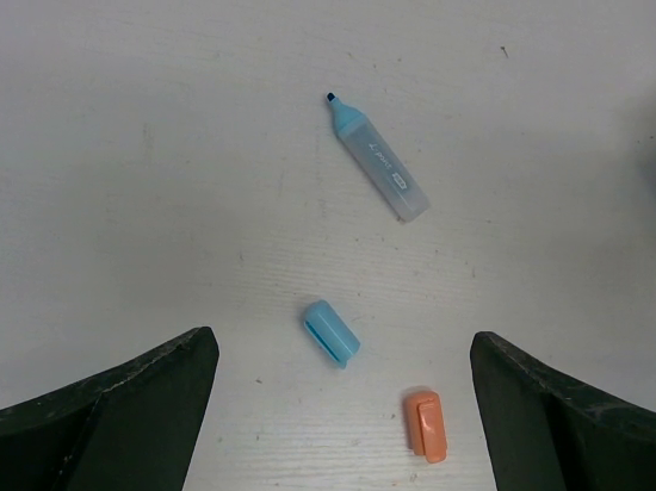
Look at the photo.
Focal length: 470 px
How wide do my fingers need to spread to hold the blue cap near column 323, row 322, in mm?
About 21 millimetres

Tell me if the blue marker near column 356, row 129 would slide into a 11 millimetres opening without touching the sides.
No

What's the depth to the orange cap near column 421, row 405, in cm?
About 31.7 centimetres

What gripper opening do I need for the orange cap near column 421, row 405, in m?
About 0.023 metres

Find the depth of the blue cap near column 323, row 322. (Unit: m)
About 0.297 metres

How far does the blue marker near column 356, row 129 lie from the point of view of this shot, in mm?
About 318 millimetres

